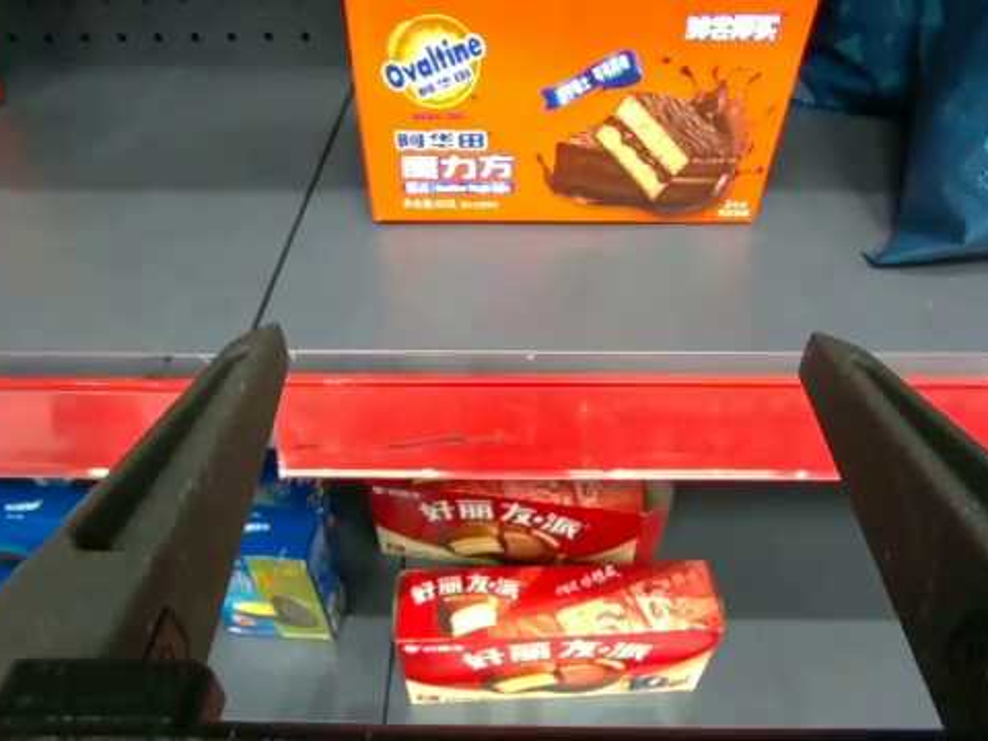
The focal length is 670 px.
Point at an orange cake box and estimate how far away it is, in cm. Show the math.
Position in the image: (560, 110)
Edge pixels: (359, 111), (785, 111)
Apparent size = 785 - 359 = 426 px
Physical size ≈ 17.3 cm
Distance from the camera = focal length × physical size / apparent size = 670 × 17.3 / 426 = 27.2 cm
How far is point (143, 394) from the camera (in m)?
0.241
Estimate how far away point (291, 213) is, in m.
0.316
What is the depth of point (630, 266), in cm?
28.3
